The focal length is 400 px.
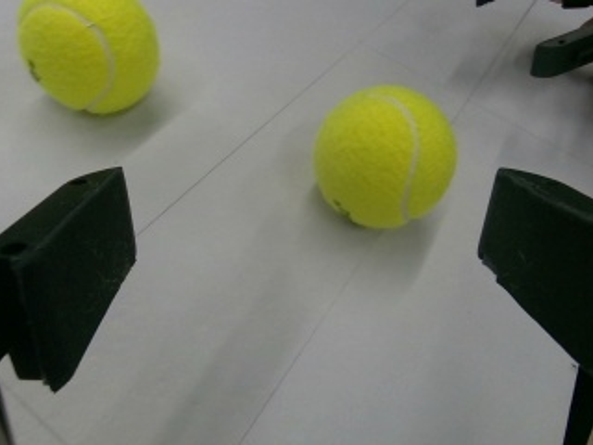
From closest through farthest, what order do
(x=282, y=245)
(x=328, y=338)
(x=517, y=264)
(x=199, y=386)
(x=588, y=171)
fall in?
(x=517, y=264) → (x=199, y=386) → (x=328, y=338) → (x=282, y=245) → (x=588, y=171)

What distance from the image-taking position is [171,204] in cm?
19.5

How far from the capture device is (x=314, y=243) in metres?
0.199

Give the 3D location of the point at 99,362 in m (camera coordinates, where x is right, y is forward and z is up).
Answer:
(-0.075, 0.148, -0.053)

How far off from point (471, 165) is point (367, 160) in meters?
0.120

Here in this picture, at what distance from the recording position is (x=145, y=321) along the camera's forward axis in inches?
6.31

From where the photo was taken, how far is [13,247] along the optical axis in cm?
6.1

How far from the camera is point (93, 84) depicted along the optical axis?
18.7cm

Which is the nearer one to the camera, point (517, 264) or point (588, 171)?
point (517, 264)

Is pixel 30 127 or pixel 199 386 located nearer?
pixel 199 386

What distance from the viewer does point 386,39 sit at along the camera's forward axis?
0.325 meters

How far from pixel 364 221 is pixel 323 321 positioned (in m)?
0.049

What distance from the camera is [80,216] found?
0.237ft

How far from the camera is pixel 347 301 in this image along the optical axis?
0.184 meters

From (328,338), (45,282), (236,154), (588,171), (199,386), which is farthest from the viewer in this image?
(588,171)

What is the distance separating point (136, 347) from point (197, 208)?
0.072 metres

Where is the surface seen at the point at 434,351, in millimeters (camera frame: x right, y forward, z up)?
(60, 178, -57)

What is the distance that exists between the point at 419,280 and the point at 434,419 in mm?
62

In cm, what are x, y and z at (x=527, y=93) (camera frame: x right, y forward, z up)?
(17.8, 31.5, 10.0)

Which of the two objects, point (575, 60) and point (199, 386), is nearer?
point (199, 386)

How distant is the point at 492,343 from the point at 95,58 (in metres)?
0.225

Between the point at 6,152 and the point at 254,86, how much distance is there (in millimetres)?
145

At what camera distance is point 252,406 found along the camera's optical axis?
0.493 ft
